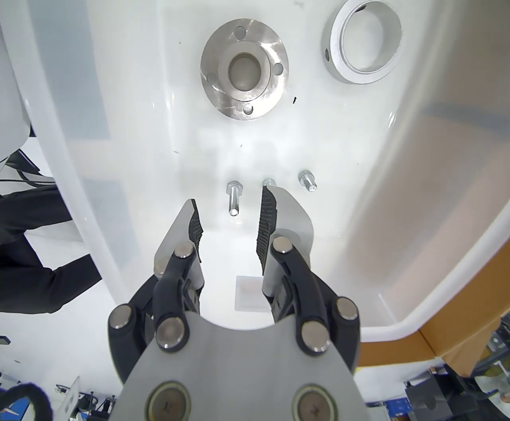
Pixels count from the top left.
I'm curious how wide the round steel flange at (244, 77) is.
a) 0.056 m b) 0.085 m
a) 0.056 m
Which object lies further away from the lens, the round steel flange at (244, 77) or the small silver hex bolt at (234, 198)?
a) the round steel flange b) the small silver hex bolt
b) the small silver hex bolt
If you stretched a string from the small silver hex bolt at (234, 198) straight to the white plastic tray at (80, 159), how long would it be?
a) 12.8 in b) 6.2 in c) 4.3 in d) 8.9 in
c) 4.3 in
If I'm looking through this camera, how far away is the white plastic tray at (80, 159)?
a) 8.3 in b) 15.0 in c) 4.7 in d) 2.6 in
d) 2.6 in
